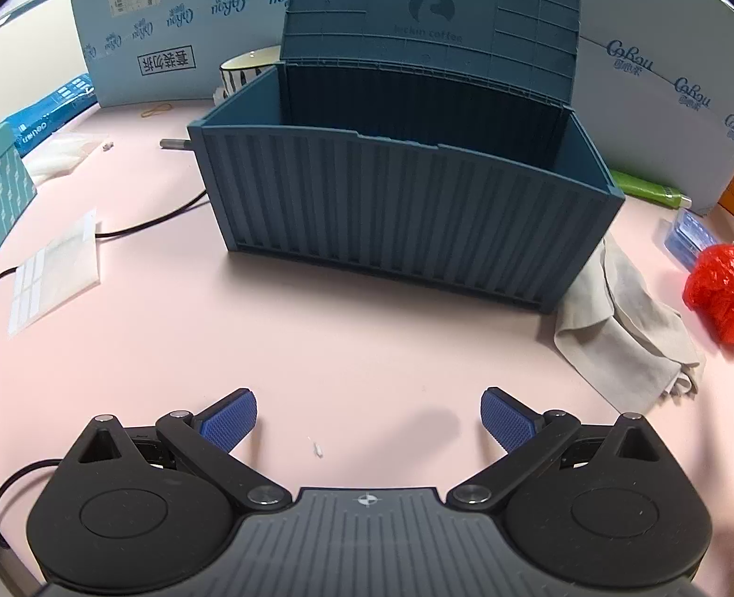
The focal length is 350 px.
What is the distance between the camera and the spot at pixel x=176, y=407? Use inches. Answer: 6.3 in.
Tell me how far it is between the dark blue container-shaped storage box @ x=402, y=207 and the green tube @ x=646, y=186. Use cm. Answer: 33.5 cm.
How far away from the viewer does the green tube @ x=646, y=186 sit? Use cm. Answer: 29.0 cm.
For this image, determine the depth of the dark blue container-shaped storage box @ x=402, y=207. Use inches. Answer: 6.6 in.
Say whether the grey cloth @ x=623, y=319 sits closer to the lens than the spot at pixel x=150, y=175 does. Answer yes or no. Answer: Yes.
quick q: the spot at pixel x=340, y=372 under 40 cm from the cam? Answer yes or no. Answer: Yes.
